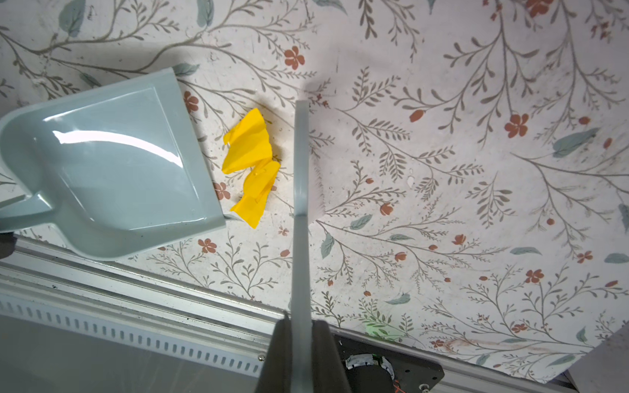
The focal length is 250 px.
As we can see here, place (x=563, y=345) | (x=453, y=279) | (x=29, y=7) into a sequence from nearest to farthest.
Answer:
1. (x=29, y=7)
2. (x=453, y=279)
3. (x=563, y=345)

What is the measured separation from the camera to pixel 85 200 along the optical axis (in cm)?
19.8

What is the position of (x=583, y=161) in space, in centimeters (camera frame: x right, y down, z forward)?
(22.1, -2.7, 21.6)

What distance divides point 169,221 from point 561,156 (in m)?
0.342

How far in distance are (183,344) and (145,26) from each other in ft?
1.091

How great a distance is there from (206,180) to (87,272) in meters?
0.189

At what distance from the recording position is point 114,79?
18.2 cm

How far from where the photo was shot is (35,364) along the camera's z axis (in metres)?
0.340

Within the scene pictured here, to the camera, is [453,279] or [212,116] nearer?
[212,116]

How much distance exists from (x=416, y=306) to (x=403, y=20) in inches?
10.37

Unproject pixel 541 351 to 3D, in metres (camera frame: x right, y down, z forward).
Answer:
(0.281, 0.181, 0.326)

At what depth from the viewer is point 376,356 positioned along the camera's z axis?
0.318 meters

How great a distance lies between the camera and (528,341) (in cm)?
31.8

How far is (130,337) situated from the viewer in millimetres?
313

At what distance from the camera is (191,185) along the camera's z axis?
217mm

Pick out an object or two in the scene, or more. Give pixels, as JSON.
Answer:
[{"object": "small pale brush", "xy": [301, 150]}]

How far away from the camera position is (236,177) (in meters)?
0.220

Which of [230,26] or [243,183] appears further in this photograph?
[243,183]
